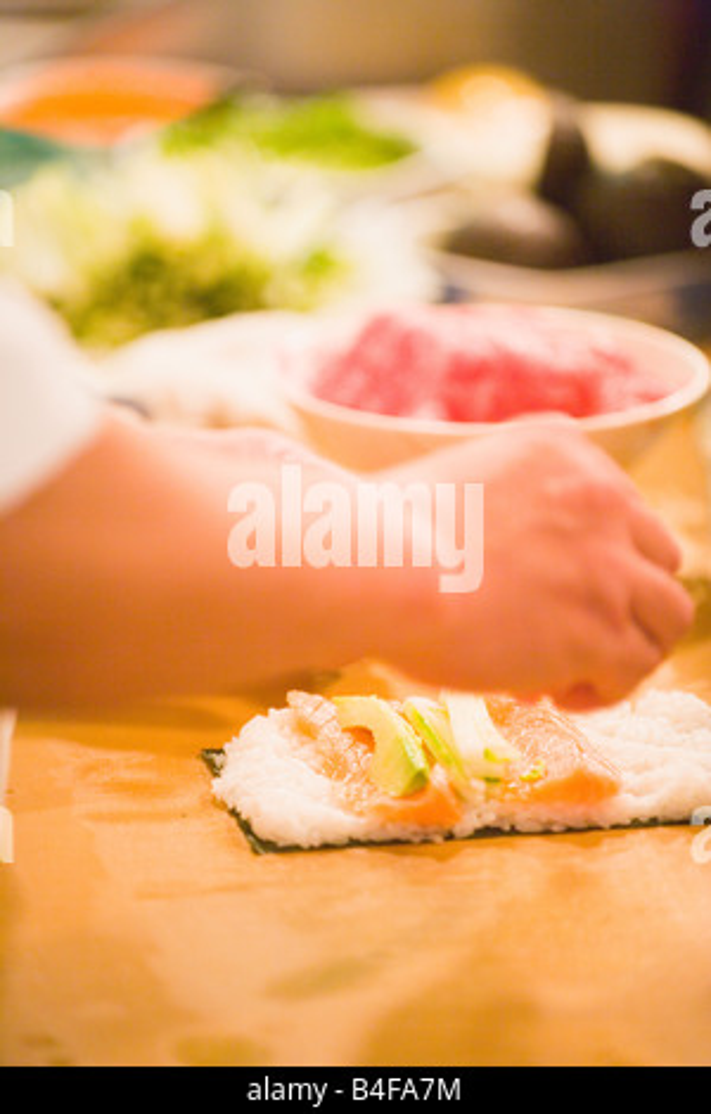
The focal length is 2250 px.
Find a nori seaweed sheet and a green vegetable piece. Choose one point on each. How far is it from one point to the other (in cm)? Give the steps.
Nori seaweed sheet: at (373, 844), depth ≈ 77.0 cm
Green vegetable piece: at (387, 745), depth ≈ 78.7 cm
Difference across the image ≈ 3.3 cm
Depth difference = 78.7 - 77.0 = 1.7 cm
Straight-line distance = √(difference across the image² + depth difference²) = √(3.3² + 1.7²) = 3.7 cm
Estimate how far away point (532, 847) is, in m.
0.771
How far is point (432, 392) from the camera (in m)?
0.970
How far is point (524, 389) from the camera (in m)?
0.965
